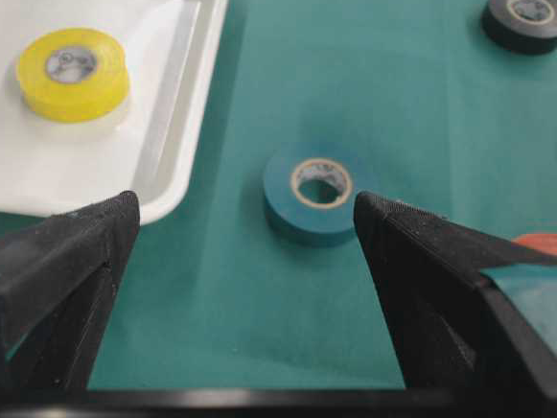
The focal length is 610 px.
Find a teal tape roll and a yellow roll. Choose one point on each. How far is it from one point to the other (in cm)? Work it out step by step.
Teal tape roll: at (309, 221), depth ≈ 36.1 cm
Yellow roll: at (72, 75), depth ≈ 42.6 cm
Offset across the image ≈ 18.6 cm
Depth offset = 42.6 − 36.1 = 6.5 cm
Straight-line distance = √(offset across the image² + depth offset²) = √(18.6² + 6.5²) = 19.7 cm
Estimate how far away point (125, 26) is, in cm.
47.8
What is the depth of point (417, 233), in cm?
12.4
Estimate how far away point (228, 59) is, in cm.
46.3
